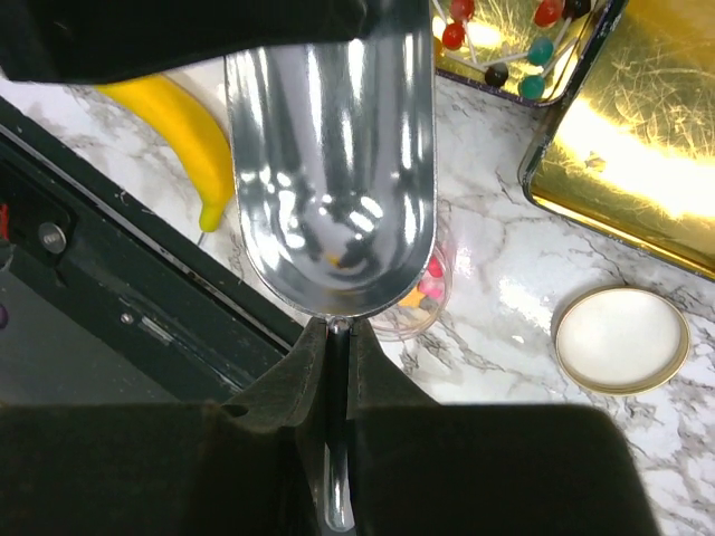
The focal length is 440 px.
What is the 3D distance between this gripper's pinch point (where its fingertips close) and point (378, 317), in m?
0.21

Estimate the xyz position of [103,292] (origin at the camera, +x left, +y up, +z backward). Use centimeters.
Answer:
(25.0, -2.1, -42.3)

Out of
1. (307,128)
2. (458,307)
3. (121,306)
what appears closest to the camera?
(307,128)

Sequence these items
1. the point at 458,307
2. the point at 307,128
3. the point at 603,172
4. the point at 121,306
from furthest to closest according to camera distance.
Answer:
the point at 121,306 → the point at 458,307 → the point at 603,172 → the point at 307,128

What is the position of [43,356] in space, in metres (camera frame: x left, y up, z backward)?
(0.352, -0.096, -0.481)

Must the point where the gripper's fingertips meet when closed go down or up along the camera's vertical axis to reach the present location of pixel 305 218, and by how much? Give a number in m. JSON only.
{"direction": "up", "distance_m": 0.035}

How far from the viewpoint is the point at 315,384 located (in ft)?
0.29

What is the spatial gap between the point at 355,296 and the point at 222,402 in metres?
0.35

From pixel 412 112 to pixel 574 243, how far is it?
0.734 ft

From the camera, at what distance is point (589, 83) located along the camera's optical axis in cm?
26.5

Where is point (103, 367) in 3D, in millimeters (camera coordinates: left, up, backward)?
(273, -104, -461)

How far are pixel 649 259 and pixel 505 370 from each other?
0.13 metres

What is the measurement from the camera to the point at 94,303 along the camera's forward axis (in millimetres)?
432

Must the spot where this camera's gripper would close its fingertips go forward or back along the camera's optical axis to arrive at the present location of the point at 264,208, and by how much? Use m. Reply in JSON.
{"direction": "back", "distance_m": 0.023}

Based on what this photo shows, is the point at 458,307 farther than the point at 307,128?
Yes

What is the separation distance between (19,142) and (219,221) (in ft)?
0.70

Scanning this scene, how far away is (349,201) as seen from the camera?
12.6 cm

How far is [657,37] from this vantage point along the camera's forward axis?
248 millimetres

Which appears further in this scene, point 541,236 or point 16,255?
point 16,255

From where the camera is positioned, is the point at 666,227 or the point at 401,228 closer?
the point at 401,228

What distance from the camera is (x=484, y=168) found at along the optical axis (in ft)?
0.98

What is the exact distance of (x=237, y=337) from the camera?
1.330 ft

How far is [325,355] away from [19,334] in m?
0.53

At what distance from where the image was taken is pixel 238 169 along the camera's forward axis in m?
0.12

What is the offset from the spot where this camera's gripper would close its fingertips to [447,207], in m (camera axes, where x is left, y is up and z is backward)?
(-0.068, 0.065, -0.166)

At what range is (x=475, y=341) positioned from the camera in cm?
34.6

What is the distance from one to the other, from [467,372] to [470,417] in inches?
13.41
